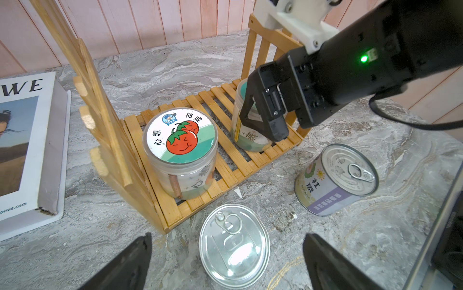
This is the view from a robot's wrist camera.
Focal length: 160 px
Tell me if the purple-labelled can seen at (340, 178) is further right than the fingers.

Yes.

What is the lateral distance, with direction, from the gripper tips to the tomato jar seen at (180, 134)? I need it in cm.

5.2 centimeters to the left.

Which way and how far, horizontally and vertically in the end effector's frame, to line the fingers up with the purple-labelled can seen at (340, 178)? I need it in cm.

14.3 centimeters to the right; 3.7 centimeters down.

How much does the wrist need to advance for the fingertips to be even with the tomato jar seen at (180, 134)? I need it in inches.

About 4.1 inches.

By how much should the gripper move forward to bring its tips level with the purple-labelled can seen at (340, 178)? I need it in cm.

About 10.5 centimeters.

